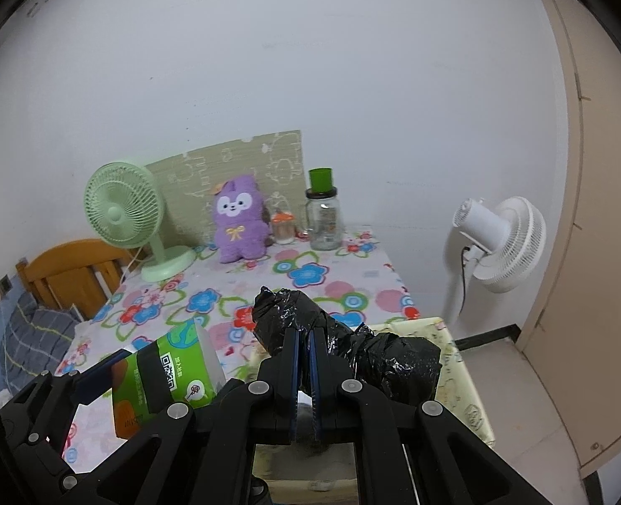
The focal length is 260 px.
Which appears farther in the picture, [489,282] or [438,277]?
[438,277]

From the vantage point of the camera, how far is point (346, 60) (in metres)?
0.534

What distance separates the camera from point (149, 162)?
62.2 cm

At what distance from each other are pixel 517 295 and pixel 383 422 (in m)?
1.316

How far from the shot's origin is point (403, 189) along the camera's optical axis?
0.704 meters

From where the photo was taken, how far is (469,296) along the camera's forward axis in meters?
0.915

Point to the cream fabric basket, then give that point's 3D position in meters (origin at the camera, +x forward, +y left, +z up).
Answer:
(466, 385), at (0.169, -0.135, -0.110)

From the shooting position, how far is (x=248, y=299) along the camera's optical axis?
0.478 meters

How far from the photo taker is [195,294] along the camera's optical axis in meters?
0.514

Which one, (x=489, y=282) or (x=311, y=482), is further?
(x=489, y=282)

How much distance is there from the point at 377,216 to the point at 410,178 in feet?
0.504

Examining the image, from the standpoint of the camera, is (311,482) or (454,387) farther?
(454,387)

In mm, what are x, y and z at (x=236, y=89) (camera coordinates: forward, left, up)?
(559, 187, 431)

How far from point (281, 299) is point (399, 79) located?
0.704 metres

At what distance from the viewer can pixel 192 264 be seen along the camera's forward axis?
0.644 m

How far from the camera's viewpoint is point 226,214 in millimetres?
606

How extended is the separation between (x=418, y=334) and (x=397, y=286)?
22.6 cm

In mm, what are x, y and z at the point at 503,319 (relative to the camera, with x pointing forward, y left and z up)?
(1003, -984, -318)
